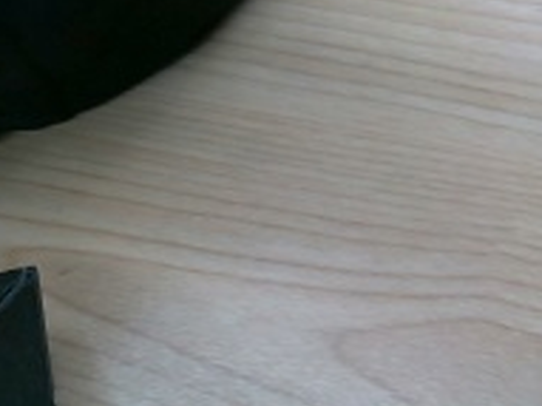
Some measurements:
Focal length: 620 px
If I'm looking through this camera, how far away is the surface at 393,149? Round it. 13 centimeters
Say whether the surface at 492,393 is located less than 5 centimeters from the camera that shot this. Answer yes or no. no
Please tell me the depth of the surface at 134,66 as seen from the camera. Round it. 13 centimeters
